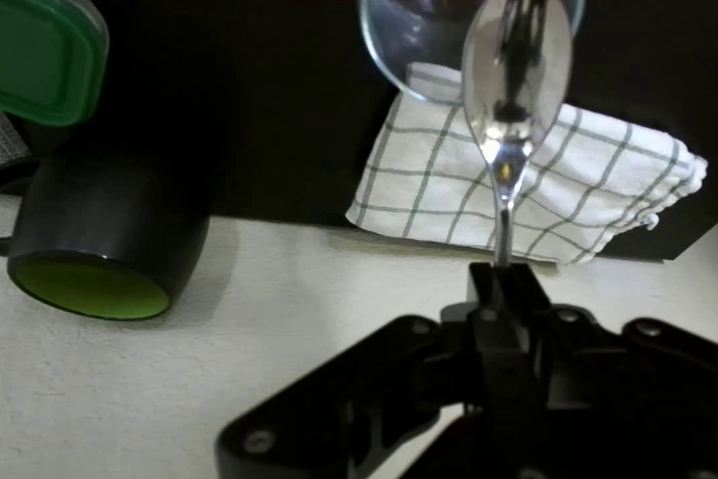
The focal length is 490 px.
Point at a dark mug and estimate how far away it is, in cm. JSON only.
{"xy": [103, 245], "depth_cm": 27.0}
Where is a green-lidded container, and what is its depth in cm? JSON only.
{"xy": [44, 35], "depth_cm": 23.8}
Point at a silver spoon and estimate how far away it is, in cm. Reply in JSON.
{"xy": [516, 54], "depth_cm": 14.6}
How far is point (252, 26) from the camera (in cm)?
27.3
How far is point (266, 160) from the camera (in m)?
0.36
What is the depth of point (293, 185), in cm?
38.7
